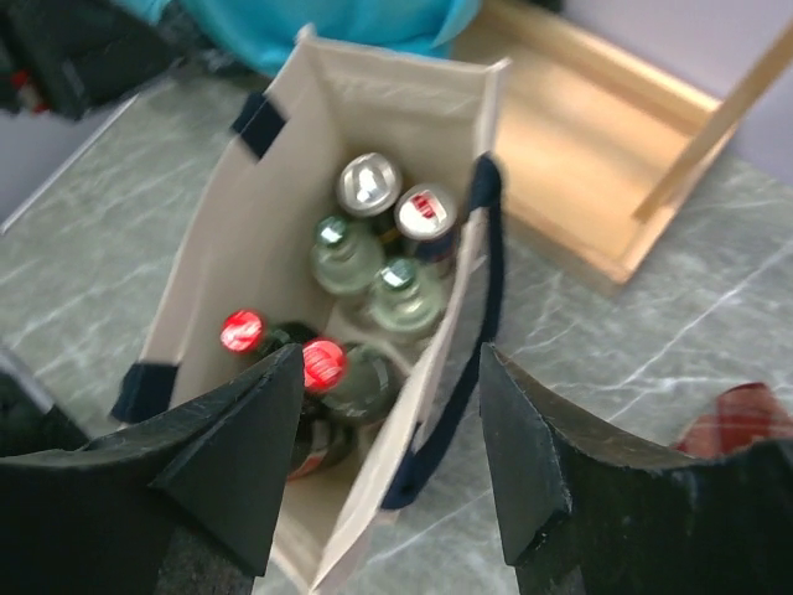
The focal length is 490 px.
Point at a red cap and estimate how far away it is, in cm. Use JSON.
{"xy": [324, 356], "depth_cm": 24.7}
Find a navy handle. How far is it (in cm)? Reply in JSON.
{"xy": [416, 467], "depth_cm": 27.2}
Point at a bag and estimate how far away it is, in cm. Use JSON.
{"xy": [342, 99], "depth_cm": 37.0}
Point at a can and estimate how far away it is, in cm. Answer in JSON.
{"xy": [425, 213], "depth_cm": 42.8}
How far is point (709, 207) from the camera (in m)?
0.544
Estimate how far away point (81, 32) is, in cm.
23.2
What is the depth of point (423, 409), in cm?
27.5
